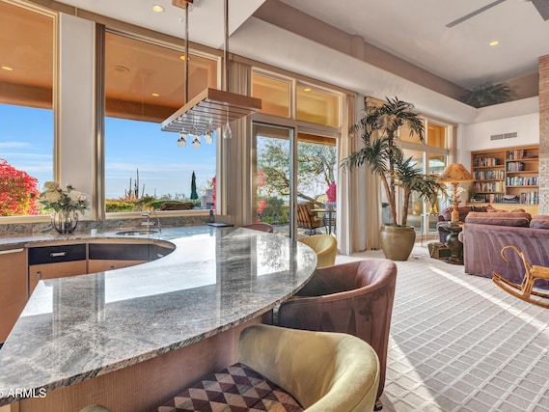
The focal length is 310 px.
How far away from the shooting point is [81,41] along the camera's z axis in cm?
335

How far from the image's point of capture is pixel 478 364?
2.12 metres

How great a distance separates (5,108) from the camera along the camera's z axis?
121 inches

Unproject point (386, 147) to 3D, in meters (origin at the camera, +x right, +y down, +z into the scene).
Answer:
(1.98, -1.04, 5.36)

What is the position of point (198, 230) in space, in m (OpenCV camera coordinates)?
(-0.79, 0.25, 3.25)

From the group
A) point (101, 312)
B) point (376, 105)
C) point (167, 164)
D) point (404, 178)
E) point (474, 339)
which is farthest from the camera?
point (376, 105)

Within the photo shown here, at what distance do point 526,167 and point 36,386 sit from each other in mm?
10282

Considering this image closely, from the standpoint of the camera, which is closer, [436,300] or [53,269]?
[53,269]

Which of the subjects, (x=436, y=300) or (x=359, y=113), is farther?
(x=359, y=113)

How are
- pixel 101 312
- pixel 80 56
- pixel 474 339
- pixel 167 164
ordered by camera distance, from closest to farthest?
pixel 101 312 < pixel 474 339 < pixel 80 56 < pixel 167 164

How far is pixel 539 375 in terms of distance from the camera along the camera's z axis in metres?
1.95

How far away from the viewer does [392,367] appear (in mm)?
2135

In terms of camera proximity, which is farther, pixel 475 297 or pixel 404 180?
pixel 404 180

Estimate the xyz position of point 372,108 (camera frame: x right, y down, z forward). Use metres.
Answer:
(1.87, -1.85, 5.78)

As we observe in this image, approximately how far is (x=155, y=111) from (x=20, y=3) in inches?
60.1

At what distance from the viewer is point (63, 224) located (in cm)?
309

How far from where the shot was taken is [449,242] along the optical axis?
206 inches

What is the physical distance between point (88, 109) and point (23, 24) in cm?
96

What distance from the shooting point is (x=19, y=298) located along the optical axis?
251 centimetres

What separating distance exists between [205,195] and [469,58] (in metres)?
6.51

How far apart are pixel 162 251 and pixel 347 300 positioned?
184cm

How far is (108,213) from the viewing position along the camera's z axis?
361 centimetres

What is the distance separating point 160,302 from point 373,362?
2.28 ft
